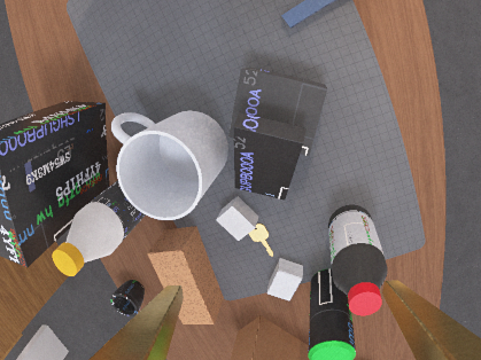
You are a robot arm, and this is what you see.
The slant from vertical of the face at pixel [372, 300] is 89 deg.
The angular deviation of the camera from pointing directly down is 25 deg.
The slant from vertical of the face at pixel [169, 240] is 0 deg.
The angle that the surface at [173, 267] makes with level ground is 0 deg.
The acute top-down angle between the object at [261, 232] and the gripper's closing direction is 62 deg.
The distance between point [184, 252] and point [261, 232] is 10.2 cm.
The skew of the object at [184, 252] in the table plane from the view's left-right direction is 76 deg.
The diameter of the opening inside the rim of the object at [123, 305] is 4.1 cm.
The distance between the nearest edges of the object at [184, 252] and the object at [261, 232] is 6.8 cm.
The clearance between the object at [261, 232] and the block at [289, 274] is 1.0 cm.
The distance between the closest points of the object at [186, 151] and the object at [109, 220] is 2.0 cm.
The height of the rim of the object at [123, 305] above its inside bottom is 4.2 cm.
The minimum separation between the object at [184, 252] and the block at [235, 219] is 4.6 cm.
